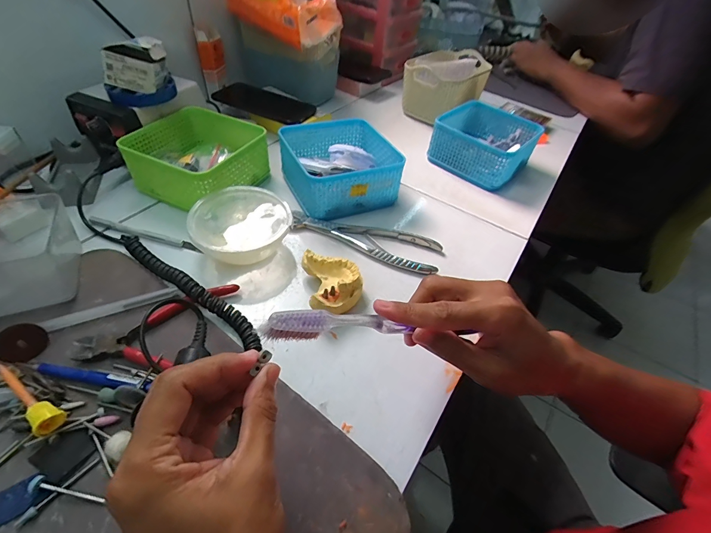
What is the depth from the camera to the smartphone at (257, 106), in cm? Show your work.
Edges: (219, 89), (309, 118)
True size parallel to the image plane ≈ 15.6 cm
Apparent size = √((309 − 219)² + (118 − 89)²) = 95 px
Focal length ≈ 350 px
Distance = focal length × true size ÷ apparent size = 350 × 15.6 ÷ 95 = 57.5 cm
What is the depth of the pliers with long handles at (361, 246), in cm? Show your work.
Edges: (292, 219), (436, 273)
True size parallel to the image plane ≈ 18.5 cm
Apparent size = √((436 − 292)² + (273 − 219)²) = 154 px
Distance = focal length × true size ÷ apparent size = 350 × 18.5 ÷ 154 = 42.0 cm
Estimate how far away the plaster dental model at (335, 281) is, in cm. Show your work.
Edges: (333, 257), (333, 313)
True size parallel to the image plane ≈ 5.6 cm
Apparent size = 313 − 257 = 56 px
Distance = focal length × true size ÷ apparent size = 350 × 5.6 ÷ 56 = 35.0 cm
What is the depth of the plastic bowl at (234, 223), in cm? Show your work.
Edges: (186, 221), (293, 221)
True size parallel to the image plane ≈ 11.7 cm
Apparent size = 293 − 186 = 107 px
Distance = focal length × true size ÷ apparent size = 350 × 11.7 ÷ 107 = 38.3 cm
